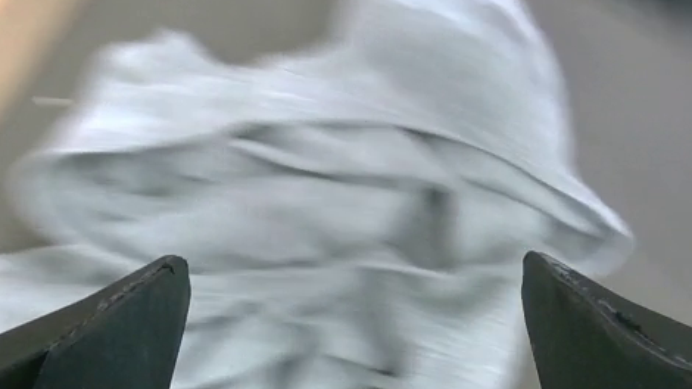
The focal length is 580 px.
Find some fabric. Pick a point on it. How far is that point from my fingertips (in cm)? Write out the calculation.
Where the fingertips would meet: pixel (352, 268), depth ≈ 14.9 cm
Fabric: pixel (352, 192), depth ≈ 22.9 cm
Forward = object depth - fingertip depth = 22.9 - 14.9 = 8.0 cm
Right of the fingertips ≈ 0.0 cm
Down from the fingertips ≈ -2.0 cm
Distance = √(forward² + right² + down²) = √(8.0² + 0.0² + (-2.0)²) = 8.2 cm
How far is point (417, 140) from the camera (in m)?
0.228
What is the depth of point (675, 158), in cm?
32.5
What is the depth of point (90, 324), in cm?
9.6
